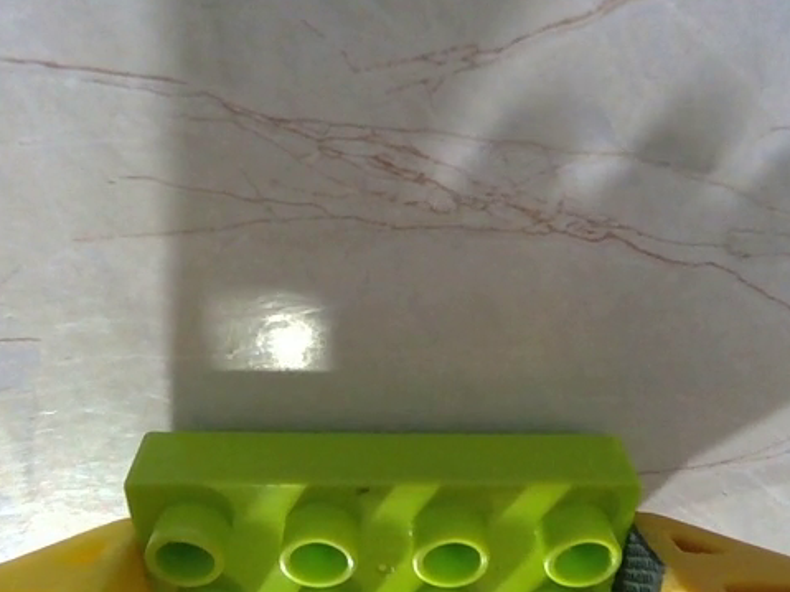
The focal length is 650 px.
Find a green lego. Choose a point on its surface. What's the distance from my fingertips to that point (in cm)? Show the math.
Where the fingertips would meet: pixel (387, 554), depth: about 9.3 cm
Green lego: pixel (330, 540), depth: about 7.7 cm
Forward = object depth - fingertip depth = 7.7 - 9.3 = -1.6 cm
Right of the fingertips: about -0.7 cm
Down from the fingertips: about -0.8 cm
Straight-line distance = sqrt(forward^2 + right^2 + down^2) = sqrt((-1.6)^2 + (-0.7)^2 + (-0.8)^2) = 1.9 cm
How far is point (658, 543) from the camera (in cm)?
8.1
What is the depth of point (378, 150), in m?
0.070
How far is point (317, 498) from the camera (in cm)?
7.9
